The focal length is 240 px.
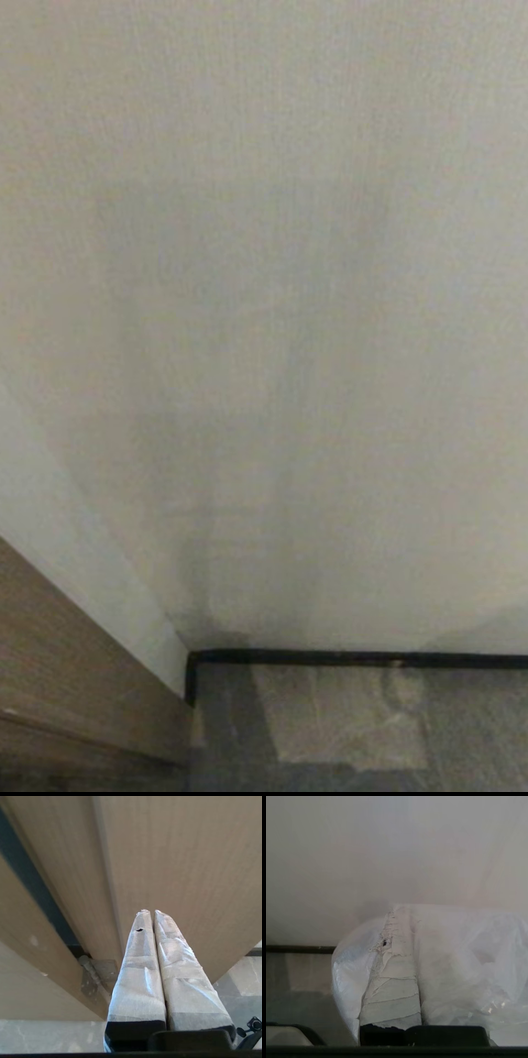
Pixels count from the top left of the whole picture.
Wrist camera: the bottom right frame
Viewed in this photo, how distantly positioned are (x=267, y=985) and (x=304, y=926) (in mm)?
286

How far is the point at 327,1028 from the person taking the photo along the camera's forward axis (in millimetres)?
684

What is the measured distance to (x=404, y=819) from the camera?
0.31 meters

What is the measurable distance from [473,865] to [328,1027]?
0.59 m

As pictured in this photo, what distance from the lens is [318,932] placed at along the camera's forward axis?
2.151ft

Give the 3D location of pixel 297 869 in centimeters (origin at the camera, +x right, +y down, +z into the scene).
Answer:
(-17.5, -10.1, 40.7)

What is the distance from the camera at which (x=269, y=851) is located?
1.209ft

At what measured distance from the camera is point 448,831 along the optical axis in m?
0.33

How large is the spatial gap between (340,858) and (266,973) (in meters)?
0.57

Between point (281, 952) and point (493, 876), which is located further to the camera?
point (281, 952)

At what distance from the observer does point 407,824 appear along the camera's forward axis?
319 mm

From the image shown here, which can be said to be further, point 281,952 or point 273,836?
point 281,952

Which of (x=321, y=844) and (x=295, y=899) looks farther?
(x=295, y=899)

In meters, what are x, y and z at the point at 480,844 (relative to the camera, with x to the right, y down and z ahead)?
(0.123, -0.121, 0.351)

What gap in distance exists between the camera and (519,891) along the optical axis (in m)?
0.46

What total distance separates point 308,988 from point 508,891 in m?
0.62

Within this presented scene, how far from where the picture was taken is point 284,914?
561 millimetres
